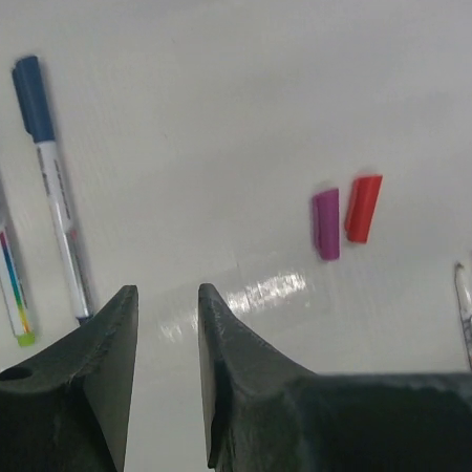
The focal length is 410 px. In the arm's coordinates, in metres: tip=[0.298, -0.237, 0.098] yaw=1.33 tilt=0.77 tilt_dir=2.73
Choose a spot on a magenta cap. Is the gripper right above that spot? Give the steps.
Magenta cap: pixel (326, 223)
Spot straight below the gripper: (150, 257)
Gap right in the picture ≈ 0.100 m
Gap up in the picture ≈ 0.018 m
Picture right, in the arm's axes = (cos(yaw), sin(yaw)) = (cos(1.33), sin(1.33)) = (0.238, 0.971)
Picture up, in the arm's axes = (-sin(yaw), cos(yaw)) = (-0.971, 0.238)
Move = gap right × picture right + gap up × picture up = 0.100 × (0.238, 0.971) + 0.018 × (-0.971, 0.238) = (0.006, 0.101) m
Goal = tip + move = (0.298, -0.237) + (0.006, 0.101) = (0.304, -0.136) m
Distance to move = √(0.006² + 0.101²) = 0.101 m
Lined up (within 0.02 m)? 0.101 ≥ 0.02, so no
